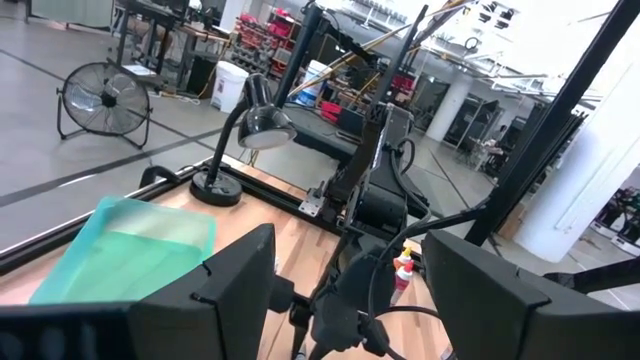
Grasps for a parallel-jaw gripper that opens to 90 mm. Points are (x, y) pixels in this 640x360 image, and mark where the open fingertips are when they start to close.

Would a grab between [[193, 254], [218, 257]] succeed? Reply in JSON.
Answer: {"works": true}

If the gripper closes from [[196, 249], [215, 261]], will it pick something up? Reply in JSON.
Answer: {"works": false, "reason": "slips"}

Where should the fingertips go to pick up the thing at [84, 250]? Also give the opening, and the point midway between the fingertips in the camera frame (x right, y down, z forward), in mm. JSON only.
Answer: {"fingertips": [[76, 227], [104, 235]], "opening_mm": 44, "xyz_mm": [-371, 76, 513]}

